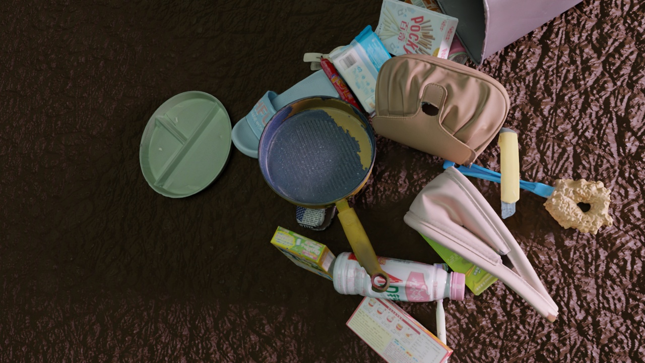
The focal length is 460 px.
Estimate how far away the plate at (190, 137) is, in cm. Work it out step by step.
Edge pixels: (185, 91), (185, 197)
Physical span across the view ≈ 22.0 cm
Span in pixels = 197 - 91 = 106 px
Distance = focal length · physical span / span in pixels = 460 · 22.0 / 106 = 95.5 cm
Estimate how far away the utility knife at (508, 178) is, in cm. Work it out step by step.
Edge pixels: (507, 128), (511, 215)
Physical span across the view ≈ 13.2 cm
Span in pixels = √((511 - 507)² + (215 - 128)²) = 87 px
Distance = focal length · physical span / span in pixels = 460 · 13.2 / 87 = 69.8 cm
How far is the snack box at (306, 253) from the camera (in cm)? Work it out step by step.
Edge pixels: (270, 240), (331, 267)
Physical span across the view ≈ 10.9 cm
Span in pixels = √((331 - 270)² + (267 - 240)²) = 67 px
Distance = focal length · physical span / span in pixels = 460 · 10.9 / 67 = 74.8 cm
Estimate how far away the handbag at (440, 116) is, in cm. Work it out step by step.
Edge pixels: (376, 83), (500, 129)
Physical span across the view ≈ 20.5 cm
Span in pixels = √((500 - 376)² + (129 - 83)²) = 132 px
Distance = focal length · physical span / span in pixels = 460 · 20.5 / 132 = 71.4 cm
